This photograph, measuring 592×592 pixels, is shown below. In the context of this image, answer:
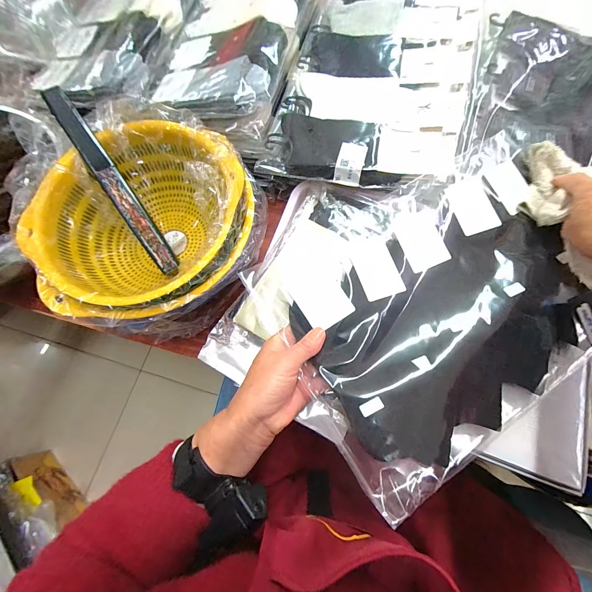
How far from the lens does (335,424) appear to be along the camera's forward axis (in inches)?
11.96

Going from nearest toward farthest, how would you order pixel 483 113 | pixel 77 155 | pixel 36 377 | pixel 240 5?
pixel 77 155, pixel 483 113, pixel 240 5, pixel 36 377

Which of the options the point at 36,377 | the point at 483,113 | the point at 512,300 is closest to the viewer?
the point at 512,300

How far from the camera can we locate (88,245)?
41.2 cm

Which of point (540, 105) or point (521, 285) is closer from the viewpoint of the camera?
point (521, 285)

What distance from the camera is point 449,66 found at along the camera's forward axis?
0.431m

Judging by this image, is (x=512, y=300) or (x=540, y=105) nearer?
(x=512, y=300)

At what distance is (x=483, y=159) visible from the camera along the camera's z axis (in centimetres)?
38.4

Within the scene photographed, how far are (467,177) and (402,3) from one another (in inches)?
13.22

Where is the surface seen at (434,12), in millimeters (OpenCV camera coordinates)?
(218, -446, 451)

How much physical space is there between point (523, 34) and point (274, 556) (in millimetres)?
745

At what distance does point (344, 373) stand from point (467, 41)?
0.546 metres

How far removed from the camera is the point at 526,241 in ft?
1.108

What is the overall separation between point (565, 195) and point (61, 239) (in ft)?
2.019

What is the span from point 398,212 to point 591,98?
383mm

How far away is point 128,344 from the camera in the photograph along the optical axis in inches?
37.17

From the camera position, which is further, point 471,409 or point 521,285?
point 521,285

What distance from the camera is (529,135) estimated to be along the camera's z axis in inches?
15.98

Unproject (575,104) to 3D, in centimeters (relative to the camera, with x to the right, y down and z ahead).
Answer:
(42.1, -28.8, 43.3)

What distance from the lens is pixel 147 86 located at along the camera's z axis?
0.434 metres

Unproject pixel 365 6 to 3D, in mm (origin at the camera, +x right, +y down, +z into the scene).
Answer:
(112, -467, 463)

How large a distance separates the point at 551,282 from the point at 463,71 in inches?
13.73

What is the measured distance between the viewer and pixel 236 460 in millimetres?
262
